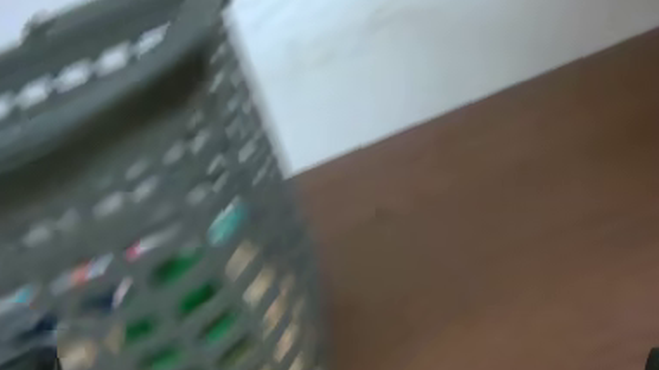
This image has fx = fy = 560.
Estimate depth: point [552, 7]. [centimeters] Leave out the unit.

63.2

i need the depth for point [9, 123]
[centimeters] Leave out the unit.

47.8

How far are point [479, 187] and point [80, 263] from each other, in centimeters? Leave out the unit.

38.5

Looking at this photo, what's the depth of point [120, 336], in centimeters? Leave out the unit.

27.1

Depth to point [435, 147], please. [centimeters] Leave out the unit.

62.2

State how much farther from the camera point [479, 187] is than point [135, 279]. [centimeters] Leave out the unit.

27.9

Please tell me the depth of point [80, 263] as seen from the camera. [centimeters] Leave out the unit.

24.4

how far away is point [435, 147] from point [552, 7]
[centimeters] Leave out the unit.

21.7

